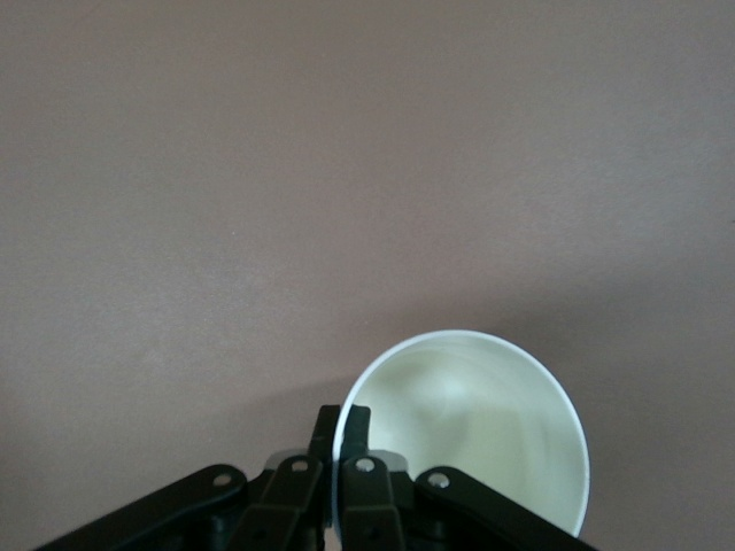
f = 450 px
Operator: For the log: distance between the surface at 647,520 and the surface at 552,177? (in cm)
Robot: 20.0
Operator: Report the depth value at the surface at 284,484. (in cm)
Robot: 11.0
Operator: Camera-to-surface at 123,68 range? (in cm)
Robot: 25.8
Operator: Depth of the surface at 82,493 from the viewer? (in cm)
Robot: 24.0
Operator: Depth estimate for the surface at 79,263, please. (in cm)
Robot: 24.9
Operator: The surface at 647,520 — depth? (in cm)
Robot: 24.5
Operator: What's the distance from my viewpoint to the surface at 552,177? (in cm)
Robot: 25.9
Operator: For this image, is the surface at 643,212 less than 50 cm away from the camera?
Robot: Yep
